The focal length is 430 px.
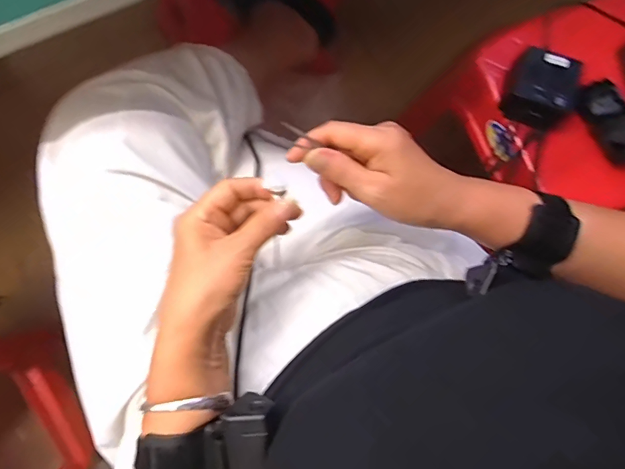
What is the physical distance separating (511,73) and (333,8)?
756mm

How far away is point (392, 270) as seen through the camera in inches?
15.86

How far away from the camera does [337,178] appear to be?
32.7 cm

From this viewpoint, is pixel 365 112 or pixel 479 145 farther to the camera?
pixel 365 112

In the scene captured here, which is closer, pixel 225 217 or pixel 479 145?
pixel 225 217

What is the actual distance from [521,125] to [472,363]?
41.7 cm

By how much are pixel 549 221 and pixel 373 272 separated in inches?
5.59

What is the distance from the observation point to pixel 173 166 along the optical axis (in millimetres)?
395

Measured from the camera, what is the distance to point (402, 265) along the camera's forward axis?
0.409 meters

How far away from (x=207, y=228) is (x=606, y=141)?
0.539 metres

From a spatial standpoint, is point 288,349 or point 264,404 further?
point 288,349

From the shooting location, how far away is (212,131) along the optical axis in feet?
1.462

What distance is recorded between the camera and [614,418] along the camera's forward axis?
235 mm

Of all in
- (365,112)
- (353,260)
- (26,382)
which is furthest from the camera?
(365,112)

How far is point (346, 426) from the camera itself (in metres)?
0.248

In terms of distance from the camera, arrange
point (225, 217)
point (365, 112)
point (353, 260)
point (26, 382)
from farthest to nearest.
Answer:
point (365, 112)
point (26, 382)
point (353, 260)
point (225, 217)

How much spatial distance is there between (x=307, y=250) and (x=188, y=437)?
21.5 cm

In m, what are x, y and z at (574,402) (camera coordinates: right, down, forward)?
(0.138, 0.089, 0.244)

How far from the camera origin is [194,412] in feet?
0.906

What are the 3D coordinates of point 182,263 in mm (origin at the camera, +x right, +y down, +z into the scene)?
(-92, 21, 294)

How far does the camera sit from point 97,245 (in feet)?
1.253

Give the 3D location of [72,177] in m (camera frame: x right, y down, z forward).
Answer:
(-0.211, -0.050, 0.356)

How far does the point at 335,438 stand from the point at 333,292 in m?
0.150
